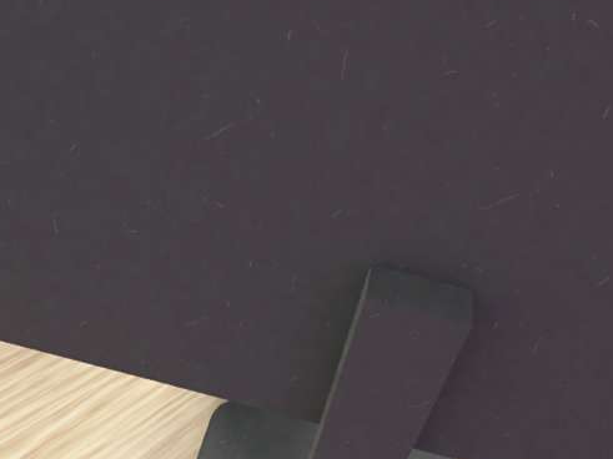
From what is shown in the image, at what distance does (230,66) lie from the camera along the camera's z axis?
0.321 metres

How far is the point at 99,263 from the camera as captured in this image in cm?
41.9

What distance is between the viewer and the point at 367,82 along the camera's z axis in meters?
0.314

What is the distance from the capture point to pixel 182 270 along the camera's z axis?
409mm

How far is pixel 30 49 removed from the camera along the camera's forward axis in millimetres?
334

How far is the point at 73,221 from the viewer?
40.0 centimetres
